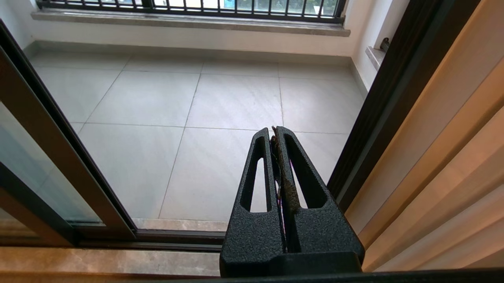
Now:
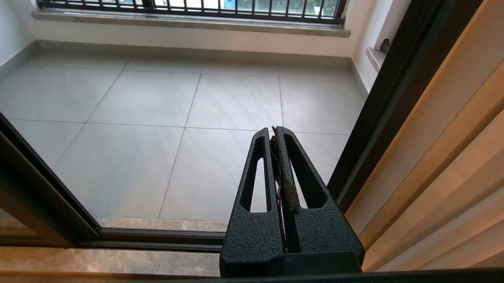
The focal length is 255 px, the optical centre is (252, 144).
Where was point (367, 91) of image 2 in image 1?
[366, 90]
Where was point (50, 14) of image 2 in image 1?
[49, 15]
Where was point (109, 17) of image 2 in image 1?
[109, 17]
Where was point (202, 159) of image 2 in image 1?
[202, 159]
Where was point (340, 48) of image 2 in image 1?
[339, 47]
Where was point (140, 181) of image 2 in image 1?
[140, 181]
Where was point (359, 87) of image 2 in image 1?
[359, 86]
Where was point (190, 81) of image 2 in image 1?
[190, 81]
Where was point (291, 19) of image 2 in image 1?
[291, 18]
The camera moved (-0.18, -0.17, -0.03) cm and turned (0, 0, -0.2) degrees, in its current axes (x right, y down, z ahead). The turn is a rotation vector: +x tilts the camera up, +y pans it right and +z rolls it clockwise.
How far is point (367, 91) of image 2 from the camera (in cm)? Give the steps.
Match in image 1: (366, 90)
Lens distortion: small
Without the rotation = (366, 90) rotated by (0, 0, 0.2) degrees = (366, 90)
Parallax in x = 366 - 367 = -1 px, too small to triangulate
Estimated depth ≈ 170.8 cm
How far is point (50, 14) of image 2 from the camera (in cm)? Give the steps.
Match in image 1: (49, 15)
Lens distortion: small
Without the rotation = (49, 15) rotated by (0, 0, 0.2) degrees = (49, 14)
Parallax in x = 49 - 50 = -1 px, too small to triangulate
Estimated depth ≈ 174.6 cm
